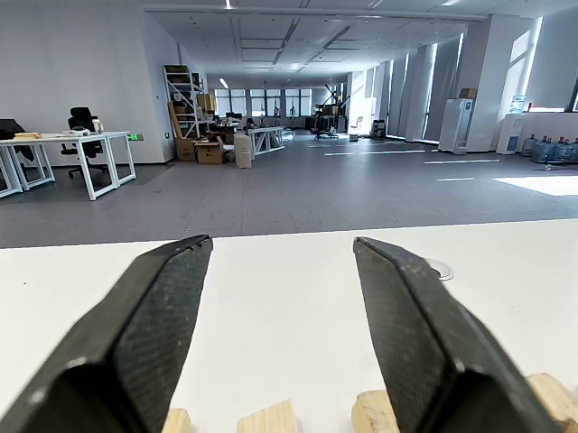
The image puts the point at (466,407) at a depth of 5 cm.
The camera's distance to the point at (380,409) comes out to 17 cm.
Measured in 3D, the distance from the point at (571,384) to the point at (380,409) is 17 cm.
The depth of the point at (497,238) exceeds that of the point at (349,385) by 23 cm.
